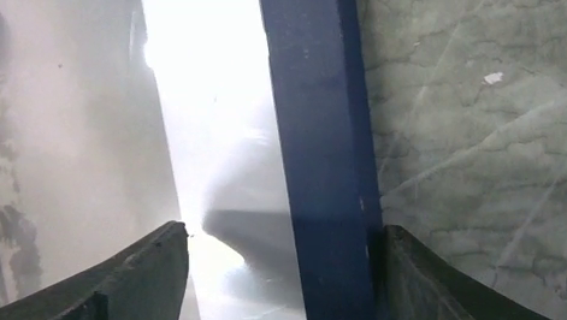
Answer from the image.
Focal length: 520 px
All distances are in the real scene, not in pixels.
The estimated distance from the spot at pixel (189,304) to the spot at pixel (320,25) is 0.10 m.
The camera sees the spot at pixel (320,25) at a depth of 0.14 m.
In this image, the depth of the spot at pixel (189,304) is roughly 0.18 m.
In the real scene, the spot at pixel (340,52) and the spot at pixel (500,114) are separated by 0.05 m, point to point.
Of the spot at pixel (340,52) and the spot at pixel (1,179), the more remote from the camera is the spot at pixel (1,179).
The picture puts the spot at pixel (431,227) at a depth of 0.15 m.
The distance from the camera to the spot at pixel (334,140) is 0.14 m.
